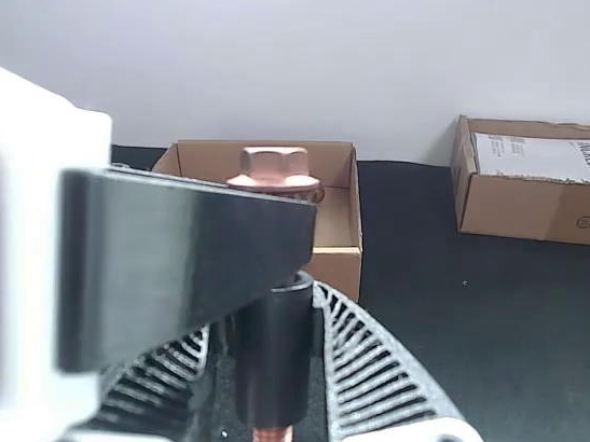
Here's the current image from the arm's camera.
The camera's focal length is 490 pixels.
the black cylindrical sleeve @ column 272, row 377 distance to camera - 11.7 cm
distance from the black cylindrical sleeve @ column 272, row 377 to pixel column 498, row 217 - 29.7 cm
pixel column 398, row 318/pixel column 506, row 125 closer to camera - pixel column 398, row 318
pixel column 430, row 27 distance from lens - 40.4 cm
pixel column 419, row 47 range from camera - 41.3 cm
